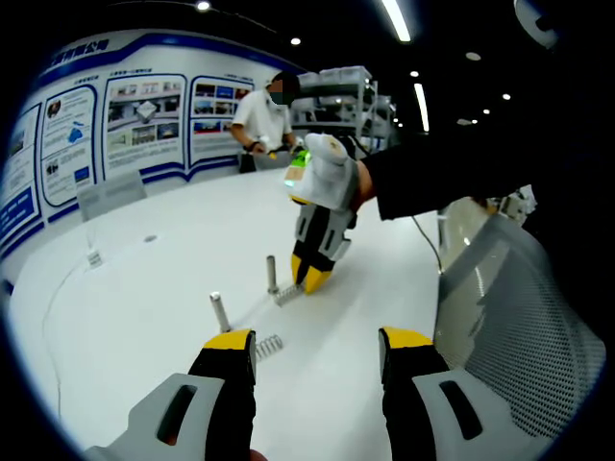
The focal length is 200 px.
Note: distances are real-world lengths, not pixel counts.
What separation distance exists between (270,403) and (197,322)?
140 mm

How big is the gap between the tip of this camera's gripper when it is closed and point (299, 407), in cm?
10.2

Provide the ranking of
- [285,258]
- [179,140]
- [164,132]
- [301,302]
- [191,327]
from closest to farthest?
[191,327]
[301,302]
[285,258]
[164,132]
[179,140]

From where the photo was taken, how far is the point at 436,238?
48.7cm

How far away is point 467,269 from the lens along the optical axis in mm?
271

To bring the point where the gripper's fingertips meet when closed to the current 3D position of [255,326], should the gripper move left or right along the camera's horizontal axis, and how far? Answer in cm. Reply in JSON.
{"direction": "left", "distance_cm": 7.5}

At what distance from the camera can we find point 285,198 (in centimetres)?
73.7

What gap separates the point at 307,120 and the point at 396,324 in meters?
2.71

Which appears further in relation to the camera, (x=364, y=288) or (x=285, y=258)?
(x=285, y=258)

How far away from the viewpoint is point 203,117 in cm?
179.8

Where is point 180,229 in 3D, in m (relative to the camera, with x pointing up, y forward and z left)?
(0.019, 0.455, 0.351)

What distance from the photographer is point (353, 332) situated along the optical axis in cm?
22.5

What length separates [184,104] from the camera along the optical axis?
1524 millimetres

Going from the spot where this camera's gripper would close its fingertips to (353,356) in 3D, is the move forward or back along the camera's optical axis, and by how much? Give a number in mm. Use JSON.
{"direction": "forward", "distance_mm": 77}

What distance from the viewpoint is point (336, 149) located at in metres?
0.18

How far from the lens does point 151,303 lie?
220 millimetres

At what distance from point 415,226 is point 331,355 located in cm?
49.4

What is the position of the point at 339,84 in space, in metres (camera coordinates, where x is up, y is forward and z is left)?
(1.848, 1.961, -0.318)

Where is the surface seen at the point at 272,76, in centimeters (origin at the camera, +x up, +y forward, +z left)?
(241.4, 234.0, 62.0)

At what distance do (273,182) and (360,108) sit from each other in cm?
168.3

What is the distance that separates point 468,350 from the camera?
0.551ft

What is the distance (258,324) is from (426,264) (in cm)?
33.1

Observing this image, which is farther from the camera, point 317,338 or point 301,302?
point 301,302

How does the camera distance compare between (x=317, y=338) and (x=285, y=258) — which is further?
(x=285, y=258)

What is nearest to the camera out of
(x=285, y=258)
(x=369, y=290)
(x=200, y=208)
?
(x=369, y=290)

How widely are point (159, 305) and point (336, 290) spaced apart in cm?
27.2

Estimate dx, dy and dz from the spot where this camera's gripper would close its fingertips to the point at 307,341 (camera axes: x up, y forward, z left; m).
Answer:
(-0.062, 0.096, 0.010)
